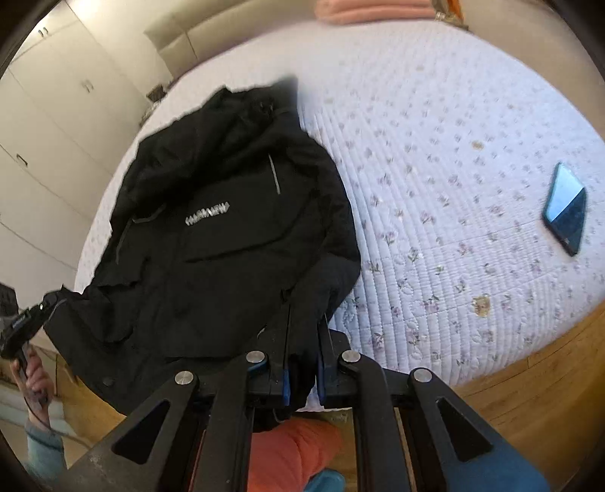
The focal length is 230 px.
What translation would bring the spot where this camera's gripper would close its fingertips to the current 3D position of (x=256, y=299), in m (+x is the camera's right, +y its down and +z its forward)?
(-0.049, 0.015, 0.111)

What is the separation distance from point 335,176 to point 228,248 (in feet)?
0.509

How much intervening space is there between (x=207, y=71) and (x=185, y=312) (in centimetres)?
134.6

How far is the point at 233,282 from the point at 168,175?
0.214 metres

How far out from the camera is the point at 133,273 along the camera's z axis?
321mm

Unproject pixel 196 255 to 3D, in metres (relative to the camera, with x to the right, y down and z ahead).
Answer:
(-0.138, 0.006, 0.284)

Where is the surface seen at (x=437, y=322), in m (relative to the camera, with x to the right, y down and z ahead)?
(0.136, 0.071, 0.197)

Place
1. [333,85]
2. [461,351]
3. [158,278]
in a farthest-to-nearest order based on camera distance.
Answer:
[333,85], [158,278], [461,351]

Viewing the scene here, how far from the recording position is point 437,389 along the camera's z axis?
5.6cm

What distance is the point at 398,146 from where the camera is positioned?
297 mm

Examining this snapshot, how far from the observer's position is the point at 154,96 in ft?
5.241

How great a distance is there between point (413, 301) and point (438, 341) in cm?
5.0

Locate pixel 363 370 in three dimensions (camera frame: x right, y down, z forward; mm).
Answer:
(21, 40, 69)

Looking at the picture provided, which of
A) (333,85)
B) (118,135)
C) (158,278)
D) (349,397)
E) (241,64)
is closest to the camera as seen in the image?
(349,397)

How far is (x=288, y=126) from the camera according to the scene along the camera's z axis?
0.324 m

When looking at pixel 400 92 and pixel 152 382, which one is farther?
pixel 400 92

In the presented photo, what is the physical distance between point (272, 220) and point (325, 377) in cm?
22.5

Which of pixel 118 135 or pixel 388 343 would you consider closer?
pixel 388 343

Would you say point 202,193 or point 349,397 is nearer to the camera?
point 349,397

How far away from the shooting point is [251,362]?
7.4cm

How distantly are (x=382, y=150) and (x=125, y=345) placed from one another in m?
0.492

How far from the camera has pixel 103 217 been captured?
21.61 inches

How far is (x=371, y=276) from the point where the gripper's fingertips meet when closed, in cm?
13.1

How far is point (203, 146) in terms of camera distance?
1.045ft

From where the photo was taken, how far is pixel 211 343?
0.756 feet

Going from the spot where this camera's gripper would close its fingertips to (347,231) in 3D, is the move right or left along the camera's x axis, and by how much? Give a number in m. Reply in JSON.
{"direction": "right", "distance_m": 0.044}

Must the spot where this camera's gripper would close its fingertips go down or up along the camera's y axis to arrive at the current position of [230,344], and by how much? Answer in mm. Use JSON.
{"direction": "down", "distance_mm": 62}
